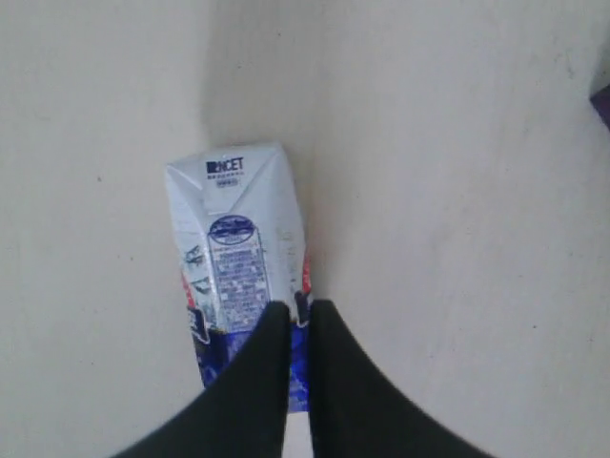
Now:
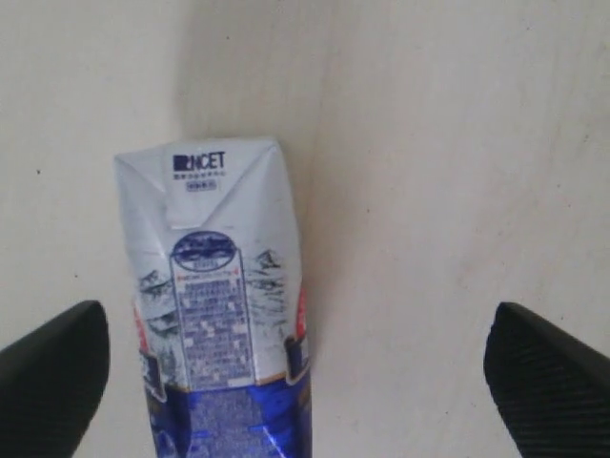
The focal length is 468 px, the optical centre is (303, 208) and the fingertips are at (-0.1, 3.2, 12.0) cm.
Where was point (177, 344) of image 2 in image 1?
[216, 299]
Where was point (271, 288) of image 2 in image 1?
[282, 256]
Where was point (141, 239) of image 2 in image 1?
[186, 223]
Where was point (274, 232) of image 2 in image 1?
[281, 214]
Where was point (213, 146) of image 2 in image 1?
[234, 153]
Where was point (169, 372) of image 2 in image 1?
[211, 320]
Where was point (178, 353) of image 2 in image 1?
[217, 305]
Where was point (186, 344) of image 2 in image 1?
[222, 298]
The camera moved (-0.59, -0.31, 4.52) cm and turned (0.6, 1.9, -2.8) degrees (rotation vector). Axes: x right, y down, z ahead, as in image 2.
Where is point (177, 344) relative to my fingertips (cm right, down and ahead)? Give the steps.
In image 1: (216, 299)
Lens distortion: small
Without the rotation = (216, 299) rotated by (-0.6, -1.9, 2.8) degrees = (195, 300)
Disparity in y = 300 - 344 = -44 px
Pixels from centre = 300 - 208 = 92 px
Depth = (focal length * move down - pixels from centre * move ahead) / disparity = (468 * (-0.31) - 92 * 4.52) / (-44) = (-145.08 - 415.84) / (-44) = -560.92 / (-44) = 12.7 cm
Right of the camera = (x - centre x) * depth / focal length = (177 - 303) * 12.7 / 468 = -3.4 cm
Down from the camera = (y - centre y) * depth / focal length = (344 - 208) * 12.7 / 468 = 3.7 cm
From the fingertips = (right, down, depth) - fingertips = (-3.4, 3.7, 12.7) - (-0.1, 3.2, 12.0) = (-3.3, 0.5, 0.7) cm
Would closing now pinch that exact spot? maybe
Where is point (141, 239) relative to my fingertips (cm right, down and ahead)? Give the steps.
In image 1: (186, 223)
Lens distortion: small
Without the rotation = (186, 223) rotated by (-0.6, -1.9, 2.8) degrees = (169, 222)
Disparity in x = 169 - 141 = 28 px
Pixels from centre = 169 - 303 = -134 px
Depth = (focal length * move right - pixels from centre * move ahead) / disparity = (468 * (-0.59) - (-134) * 4.52) / 28 = (-276.12 - (-605.68)) / 28 = 329.56 / 28 = 11.8 cm
Right of the camera = (x - centre x) * depth / focal length = (141 - 303) * 11.8 / 468 = -4.1 cm
Down from the camera = (y - centre y) * depth / focal length = (239 - 208) * 11.8 / 468 = 0.8 cm
From the fingertips = (right, down, depth) - fingertips = (-4.1, 0.8, 11.8) - (-0.1, 3.2, 12.0) = (-4.0, -2.4, -0.2) cm
Would closing now pinch that exact spot? no
